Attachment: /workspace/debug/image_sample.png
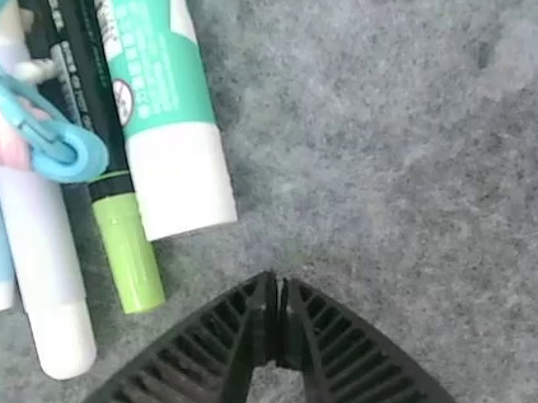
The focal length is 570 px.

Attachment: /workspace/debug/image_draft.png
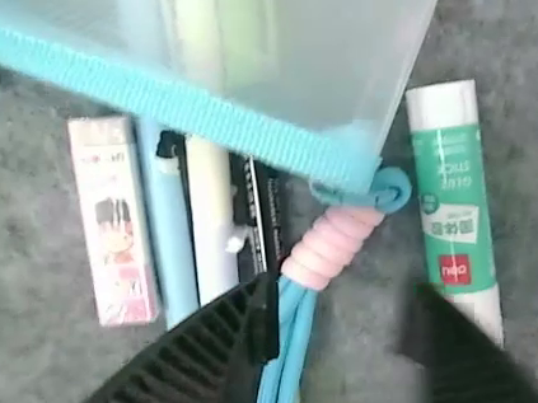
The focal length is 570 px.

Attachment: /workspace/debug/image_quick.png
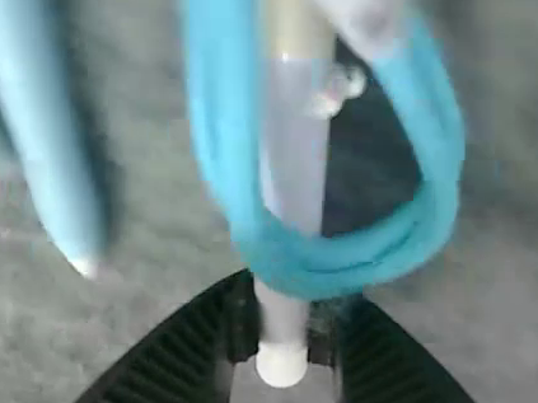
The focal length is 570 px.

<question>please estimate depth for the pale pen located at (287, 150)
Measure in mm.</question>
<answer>98</answer>
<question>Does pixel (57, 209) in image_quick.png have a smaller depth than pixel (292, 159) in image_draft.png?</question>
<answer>yes</answer>
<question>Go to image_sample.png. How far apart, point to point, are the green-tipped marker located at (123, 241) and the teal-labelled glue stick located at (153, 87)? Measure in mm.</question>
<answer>34</answer>
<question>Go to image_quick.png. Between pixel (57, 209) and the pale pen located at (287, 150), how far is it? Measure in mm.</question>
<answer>51</answer>
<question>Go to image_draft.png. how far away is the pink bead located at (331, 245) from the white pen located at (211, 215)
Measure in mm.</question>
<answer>38</answer>
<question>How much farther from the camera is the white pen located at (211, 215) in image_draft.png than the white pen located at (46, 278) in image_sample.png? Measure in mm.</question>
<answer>52</answer>
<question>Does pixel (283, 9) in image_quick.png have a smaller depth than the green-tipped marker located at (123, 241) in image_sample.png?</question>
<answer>yes</answer>
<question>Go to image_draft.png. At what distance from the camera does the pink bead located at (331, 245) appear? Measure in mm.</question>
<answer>169</answer>
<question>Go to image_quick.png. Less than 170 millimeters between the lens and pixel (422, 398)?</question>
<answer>yes</answer>
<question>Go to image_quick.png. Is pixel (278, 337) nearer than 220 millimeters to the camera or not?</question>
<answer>yes</answer>
